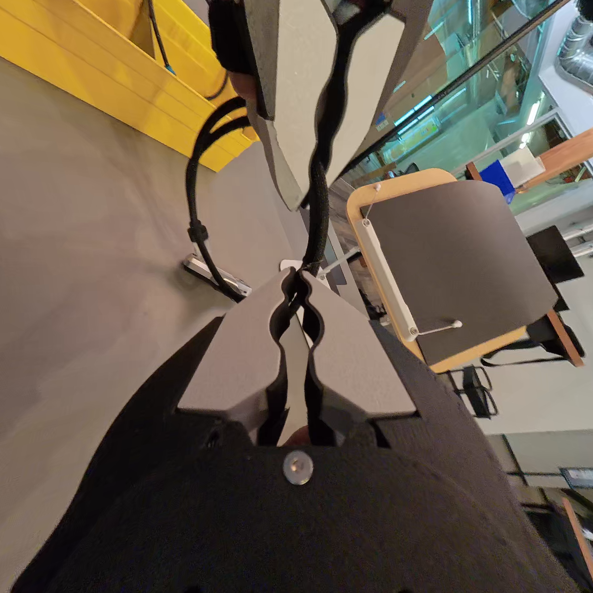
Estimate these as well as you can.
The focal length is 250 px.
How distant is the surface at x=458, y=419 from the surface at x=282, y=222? 549mm
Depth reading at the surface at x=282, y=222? 568mm
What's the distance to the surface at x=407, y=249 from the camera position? 426mm
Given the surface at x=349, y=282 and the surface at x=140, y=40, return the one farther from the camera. The surface at x=349, y=282
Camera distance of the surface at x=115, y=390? 224mm
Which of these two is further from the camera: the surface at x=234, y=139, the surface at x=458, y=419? The surface at x=234, y=139
